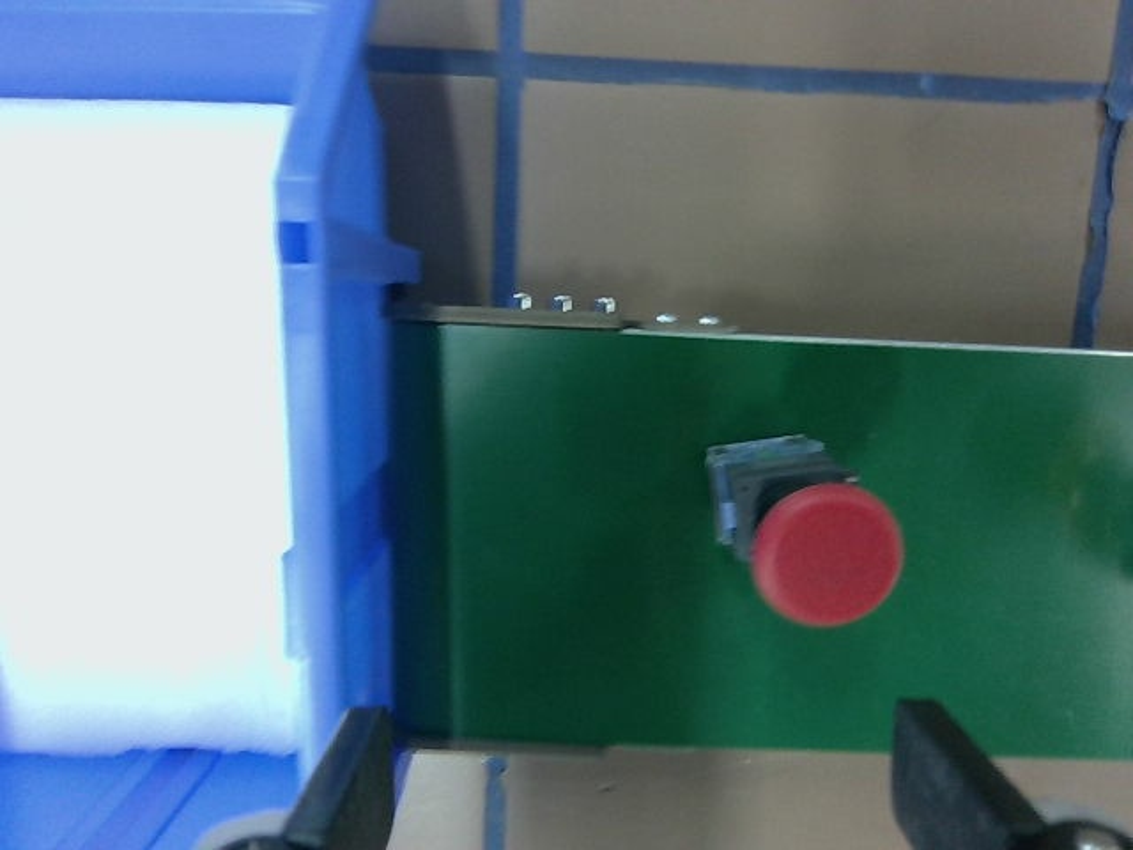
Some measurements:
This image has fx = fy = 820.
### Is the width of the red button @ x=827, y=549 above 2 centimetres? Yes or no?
yes

